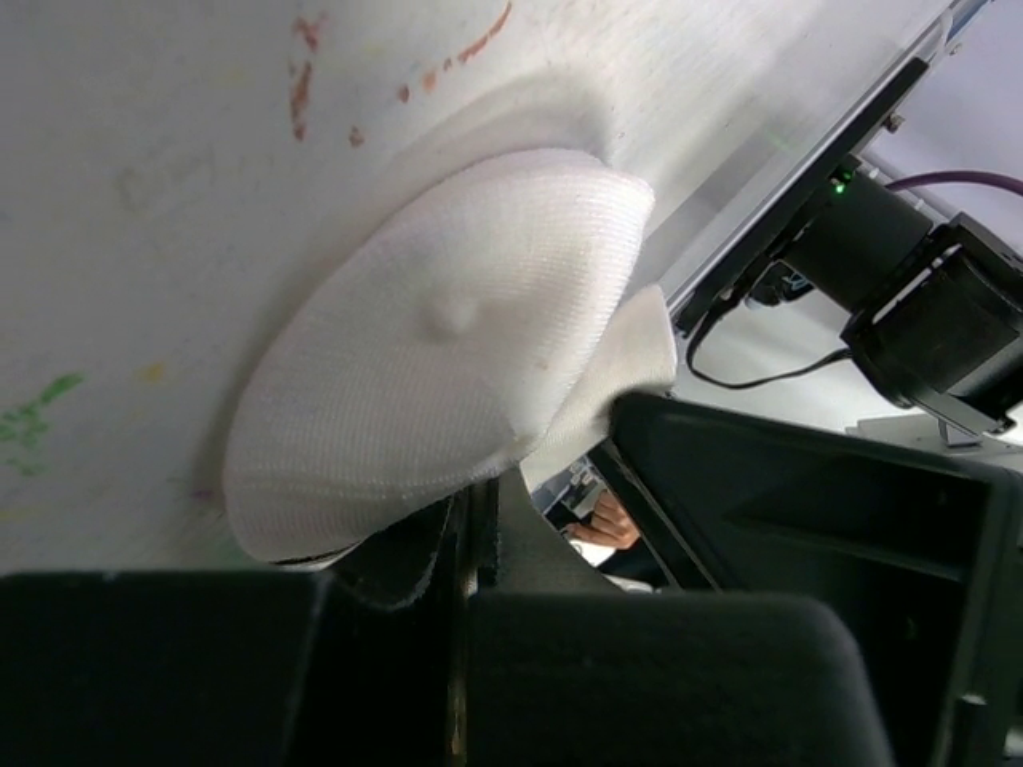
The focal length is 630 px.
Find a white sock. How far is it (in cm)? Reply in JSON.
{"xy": [433, 352], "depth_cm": 8.6}
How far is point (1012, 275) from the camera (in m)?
0.293
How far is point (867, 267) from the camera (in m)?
0.331
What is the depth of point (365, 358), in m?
0.077
